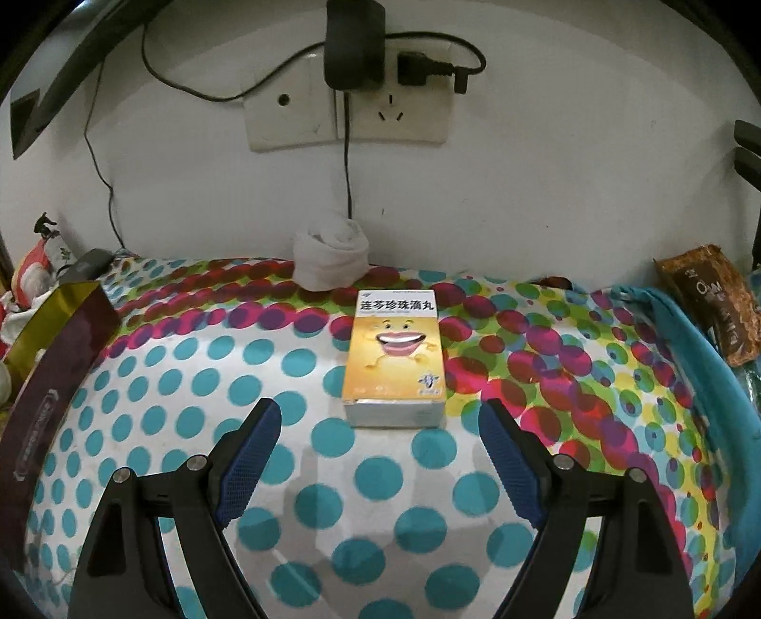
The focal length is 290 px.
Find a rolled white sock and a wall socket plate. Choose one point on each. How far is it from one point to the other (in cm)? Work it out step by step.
Rolled white sock: at (330, 259), depth ≈ 21.8 cm
Wall socket plate: at (367, 119), depth ≈ 18.2 cm
Gap across the image ≈ 10.9 cm
Depth gap = 21.8 − 18.2 = 3.6 cm
Distance = √(gap across the image² + depth gap²) = √(10.9² + 3.6²) = 11.5 cm
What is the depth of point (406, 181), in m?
0.22
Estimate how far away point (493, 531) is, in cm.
10.7
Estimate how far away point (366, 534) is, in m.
0.11
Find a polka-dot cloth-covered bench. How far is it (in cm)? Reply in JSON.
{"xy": [190, 381], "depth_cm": 17.7}
